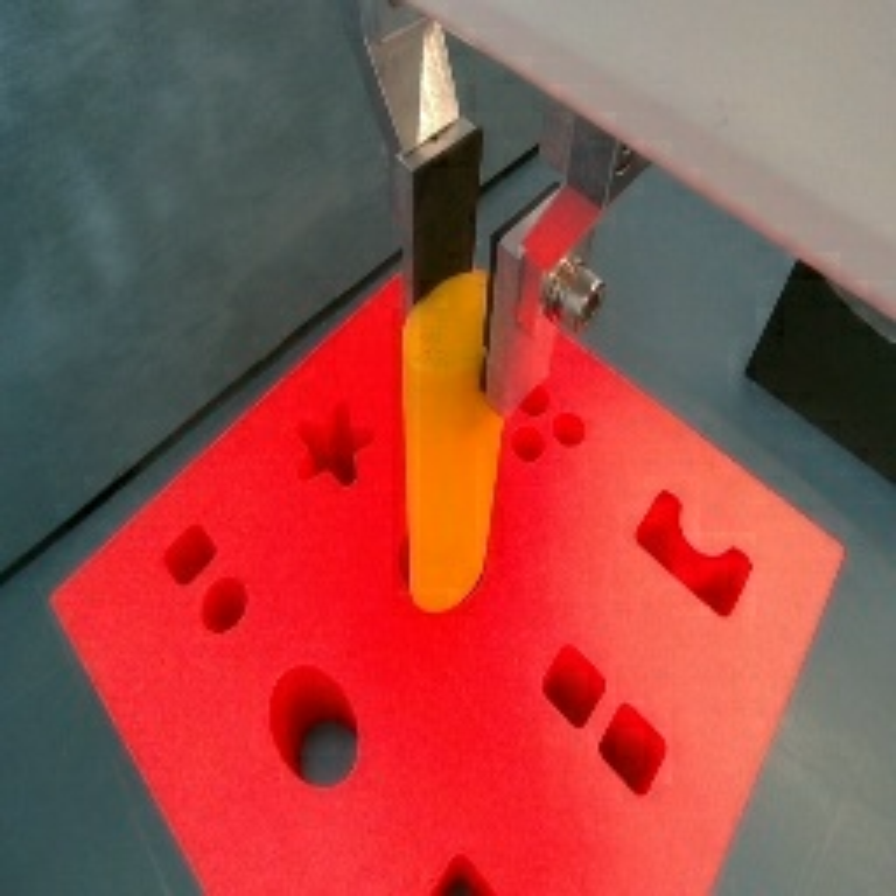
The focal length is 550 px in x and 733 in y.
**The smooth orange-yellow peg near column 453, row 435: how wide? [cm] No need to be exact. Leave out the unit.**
3

